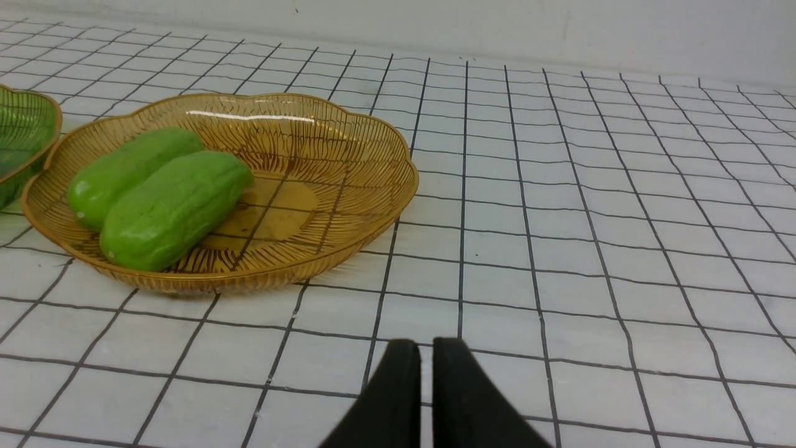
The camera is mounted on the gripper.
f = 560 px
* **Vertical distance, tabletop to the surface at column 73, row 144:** 3.9 centimetres
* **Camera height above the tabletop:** 23.6 centimetres
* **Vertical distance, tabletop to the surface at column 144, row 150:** 5.2 centimetres
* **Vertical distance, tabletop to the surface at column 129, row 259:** 2.5 centimetres
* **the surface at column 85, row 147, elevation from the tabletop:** 3.4 centimetres
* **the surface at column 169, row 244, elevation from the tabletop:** 2.9 centimetres
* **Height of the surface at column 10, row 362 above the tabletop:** 0.0 centimetres
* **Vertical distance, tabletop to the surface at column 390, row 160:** 2.8 centimetres
